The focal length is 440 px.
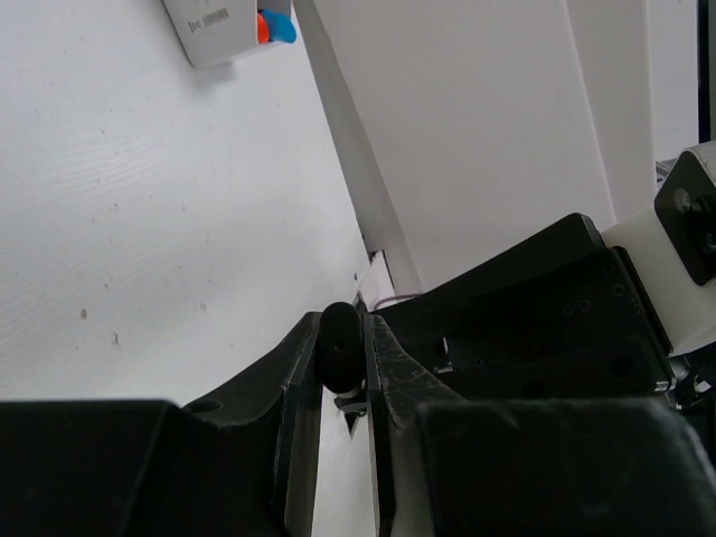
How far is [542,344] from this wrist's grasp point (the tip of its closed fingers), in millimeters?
101

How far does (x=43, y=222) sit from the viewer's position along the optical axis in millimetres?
245

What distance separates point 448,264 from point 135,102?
70.2 cm

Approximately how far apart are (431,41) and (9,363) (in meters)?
0.763

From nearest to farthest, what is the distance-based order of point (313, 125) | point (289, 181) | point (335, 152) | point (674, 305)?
1. point (674, 305)
2. point (289, 181)
3. point (313, 125)
4. point (335, 152)

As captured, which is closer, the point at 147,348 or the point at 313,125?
the point at 147,348

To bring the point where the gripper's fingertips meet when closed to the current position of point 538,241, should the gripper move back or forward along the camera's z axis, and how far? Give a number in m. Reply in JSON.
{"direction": "forward", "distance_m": 0.039}

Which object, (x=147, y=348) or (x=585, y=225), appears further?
(x=147, y=348)

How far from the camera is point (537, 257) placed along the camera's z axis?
0.614 ft

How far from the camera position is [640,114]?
0.805m

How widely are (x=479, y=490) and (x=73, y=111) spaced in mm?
335

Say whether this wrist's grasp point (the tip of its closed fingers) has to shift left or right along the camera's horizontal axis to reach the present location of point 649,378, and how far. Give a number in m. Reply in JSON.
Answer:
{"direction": "right", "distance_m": 0.107}

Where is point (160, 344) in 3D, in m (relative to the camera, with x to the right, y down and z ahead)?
(-0.144, 0.050, 0.312)

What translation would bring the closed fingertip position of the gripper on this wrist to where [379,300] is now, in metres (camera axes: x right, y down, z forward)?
(0.041, 0.032, 0.686)

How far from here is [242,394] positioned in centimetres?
8.0

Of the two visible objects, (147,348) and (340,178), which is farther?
(340,178)

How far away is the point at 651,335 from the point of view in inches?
6.45

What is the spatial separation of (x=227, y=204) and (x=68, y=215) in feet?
0.561

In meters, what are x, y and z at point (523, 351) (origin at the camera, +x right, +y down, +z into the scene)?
(0.075, 0.036, 0.203)

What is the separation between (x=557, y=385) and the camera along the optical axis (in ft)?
0.548

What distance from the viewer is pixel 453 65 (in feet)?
2.535

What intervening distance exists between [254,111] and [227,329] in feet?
0.871

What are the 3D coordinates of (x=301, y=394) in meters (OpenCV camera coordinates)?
(-0.012, 0.024, 0.087)

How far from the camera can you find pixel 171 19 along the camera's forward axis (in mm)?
387

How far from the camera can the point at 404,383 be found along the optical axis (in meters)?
0.086

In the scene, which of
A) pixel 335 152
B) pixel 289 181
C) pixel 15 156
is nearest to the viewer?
pixel 15 156

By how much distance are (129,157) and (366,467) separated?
0.506 meters
